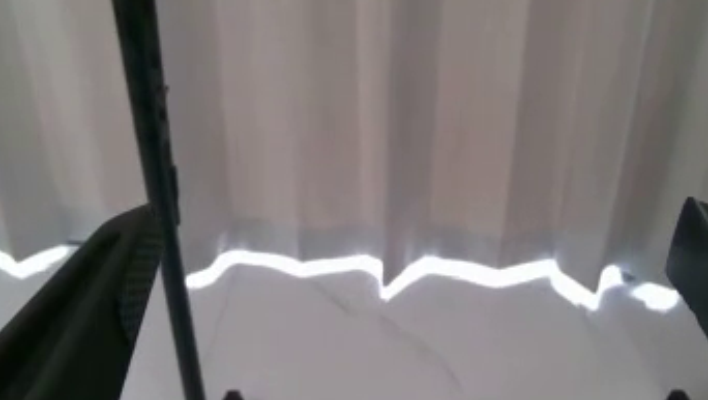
How far is the spot at [508, 361] from me, looking through this camera?
1.18 m.

what is distance of the spot at [491, 125] to the camera
1.34 m.

Find the depth of the spot at [663, 150].
1.29 m.

I want to know how far the spot at [421, 324] is from the camera.
1.28 m.

distance from camera to the spot at [69, 67]?
1.33 m.

Tell me the distance between the spot at [508, 361] and the spot at [359, 125].
0.54 m.

Between the spot at [326, 156] and the spot at [69, 67], what's the distance?
0.53 m.

